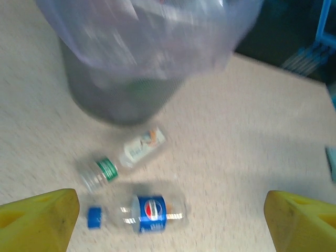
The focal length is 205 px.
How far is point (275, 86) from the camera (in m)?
0.671
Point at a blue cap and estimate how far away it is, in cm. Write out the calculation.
Location: (94, 217)
Edges: (94, 206), (94, 228)
Size in pixels = 228 - 206 = 22 px
Physical size: about 3.0 cm
Depth = focal length * physical size / size in pixels = 205 * 3.0 / 22 = 28.0 cm
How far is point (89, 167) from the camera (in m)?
0.327
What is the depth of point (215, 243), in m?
0.378
